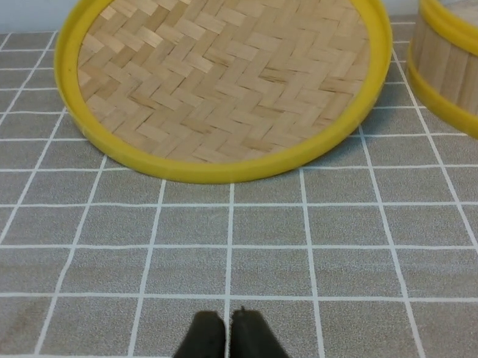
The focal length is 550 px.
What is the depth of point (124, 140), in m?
0.37
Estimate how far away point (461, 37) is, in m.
0.36
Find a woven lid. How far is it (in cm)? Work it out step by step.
Position in the image: (224, 79)
Endpoints: (57, 86), (382, 86)
Span in pixels = 382 − 57 = 325 px
Physical span ≈ 22.6 cm
Distance from the camera = focal length × physical span / span in pixels = 550 × 22.6 / 325 = 38.2 cm
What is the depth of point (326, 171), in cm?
35.9
